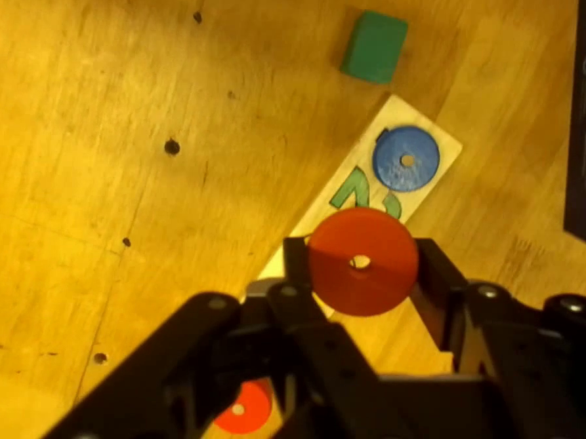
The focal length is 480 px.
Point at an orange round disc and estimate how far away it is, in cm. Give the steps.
Position in the image: (366, 292)
Edges: (356, 208), (371, 315)
Span in the image = √((371 − 356)² + (315 − 208)²) = 108 px
Physical span ≈ 3.7 cm
Depth = focal length × physical span / span in the image = 480 × 3.7 / 108 = 16.4 cm
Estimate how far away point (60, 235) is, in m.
0.316
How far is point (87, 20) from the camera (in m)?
0.280
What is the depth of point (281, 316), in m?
0.115
